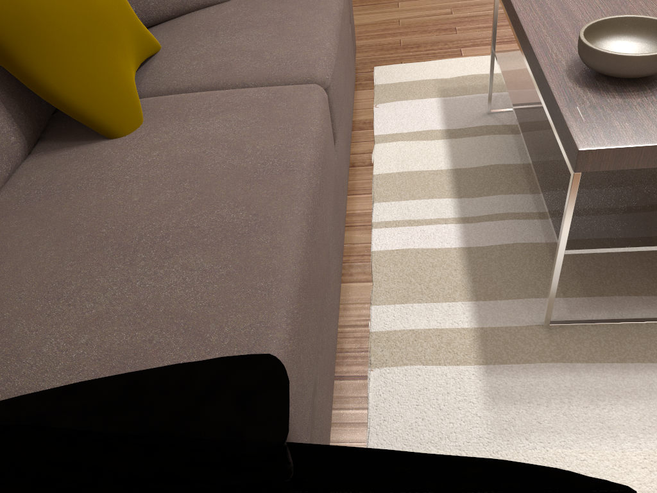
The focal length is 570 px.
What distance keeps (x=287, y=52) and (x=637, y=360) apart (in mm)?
1242

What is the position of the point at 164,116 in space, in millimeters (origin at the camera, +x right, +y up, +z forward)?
(-413, 327, 1434)

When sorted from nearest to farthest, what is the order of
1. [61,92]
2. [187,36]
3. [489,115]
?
[61,92] < [187,36] < [489,115]

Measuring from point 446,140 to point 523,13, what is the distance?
63cm

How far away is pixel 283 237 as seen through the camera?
41.6 inches

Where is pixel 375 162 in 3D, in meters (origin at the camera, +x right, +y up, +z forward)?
(0.18, 0.32, 2.16)

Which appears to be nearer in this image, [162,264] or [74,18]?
[162,264]

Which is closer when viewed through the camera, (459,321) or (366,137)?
(459,321)

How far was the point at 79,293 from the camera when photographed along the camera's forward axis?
0.99 meters

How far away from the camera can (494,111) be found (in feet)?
7.50

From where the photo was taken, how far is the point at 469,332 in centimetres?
151

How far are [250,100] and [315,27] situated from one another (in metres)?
0.47

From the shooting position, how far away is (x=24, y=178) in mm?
1308

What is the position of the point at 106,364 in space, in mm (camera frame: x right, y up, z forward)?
(-344, -183, 882)

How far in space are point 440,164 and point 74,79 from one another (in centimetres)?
127

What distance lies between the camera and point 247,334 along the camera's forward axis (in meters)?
0.90

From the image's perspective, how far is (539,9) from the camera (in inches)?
64.5

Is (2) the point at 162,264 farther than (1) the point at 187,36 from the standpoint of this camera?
No

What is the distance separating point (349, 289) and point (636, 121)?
34.0 inches

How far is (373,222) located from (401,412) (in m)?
0.71

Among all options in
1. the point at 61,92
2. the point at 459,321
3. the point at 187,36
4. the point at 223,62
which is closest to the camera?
the point at 61,92

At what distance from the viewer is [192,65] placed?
1.66 m

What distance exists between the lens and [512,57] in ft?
6.77
